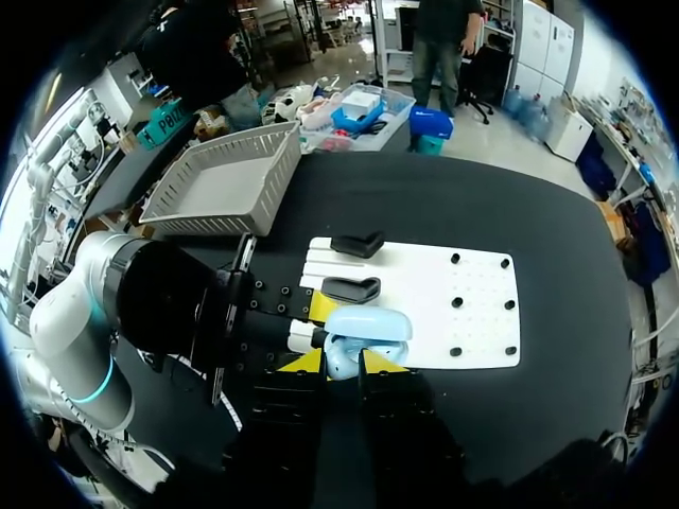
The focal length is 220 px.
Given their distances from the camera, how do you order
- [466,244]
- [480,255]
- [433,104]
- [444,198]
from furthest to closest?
1. [433,104]
2. [444,198]
3. [466,244]
4. [480,255]

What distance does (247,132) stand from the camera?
391 millimetres

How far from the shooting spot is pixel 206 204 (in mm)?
416

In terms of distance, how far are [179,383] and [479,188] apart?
61.2 centimetres

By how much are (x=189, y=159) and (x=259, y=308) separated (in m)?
0.553

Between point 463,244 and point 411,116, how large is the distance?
1.110 m

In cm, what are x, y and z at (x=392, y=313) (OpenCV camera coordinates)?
(2.5, 2.5, 11.5)

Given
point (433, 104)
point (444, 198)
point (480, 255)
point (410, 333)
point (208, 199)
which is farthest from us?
point (433, 104)

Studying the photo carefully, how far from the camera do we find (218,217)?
0.292 metres

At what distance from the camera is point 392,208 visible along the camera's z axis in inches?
13.20

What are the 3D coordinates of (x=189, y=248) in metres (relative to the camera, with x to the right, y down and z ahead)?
(-0.305, -0.035, 0.364)

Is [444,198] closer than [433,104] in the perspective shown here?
Yes

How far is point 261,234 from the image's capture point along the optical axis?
340 mm

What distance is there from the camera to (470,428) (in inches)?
7.31

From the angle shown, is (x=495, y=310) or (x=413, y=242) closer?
(x=495, y=310)

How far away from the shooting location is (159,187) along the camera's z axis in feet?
1.220

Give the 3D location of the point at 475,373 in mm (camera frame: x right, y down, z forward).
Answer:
(161, 132, 216)

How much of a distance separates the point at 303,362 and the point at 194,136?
57.93 inches

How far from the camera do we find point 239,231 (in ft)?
1.095

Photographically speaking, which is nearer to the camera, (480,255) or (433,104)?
(480,255)

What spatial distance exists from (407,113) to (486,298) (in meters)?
0.697

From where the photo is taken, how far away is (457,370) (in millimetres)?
223

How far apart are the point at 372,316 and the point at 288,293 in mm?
58
